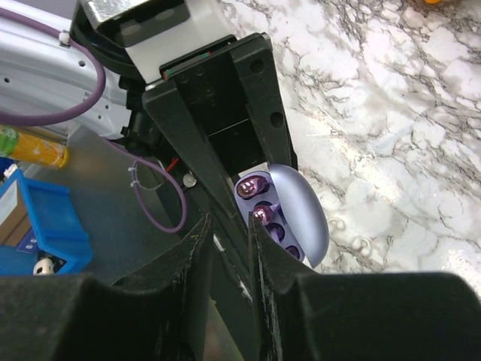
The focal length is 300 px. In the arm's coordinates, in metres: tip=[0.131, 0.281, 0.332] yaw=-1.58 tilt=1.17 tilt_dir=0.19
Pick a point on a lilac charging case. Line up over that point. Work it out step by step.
Lilac charging case: at (301, 217)
Spot straight below the gripper: (329, 246)
Error right in the image ~ 0.032 m (measured in the arm's xy plane; from this camera angle, the point appears left of the landing spot)
Error up in the image ~ 0.001 m
Image right, in the arm's axes = (cos(yaw), sin(yaw)) = (cos(-1.58), sin(-1.58)) = (-0.009, -1.000)
Image up, in the arm's axes = (-sin(yaw), cos(yaw)) = (1.000, -0.009)
Move = error right * image right + error up * image up = 0.032 * (-0.009, -1.000) + 0.001 * (1.000, -0.009) = (0.001, -0.032) m
Target = tip + move = (0.131, 0.281) + (0.001, -0.032) = (0.132, 0.249) m
Length of the move = sqrt(0.001**2 + (-0.032)**2) = 0.032 m
Lined up already (within 0.02 m)? 0.032 >= 0.02, so no
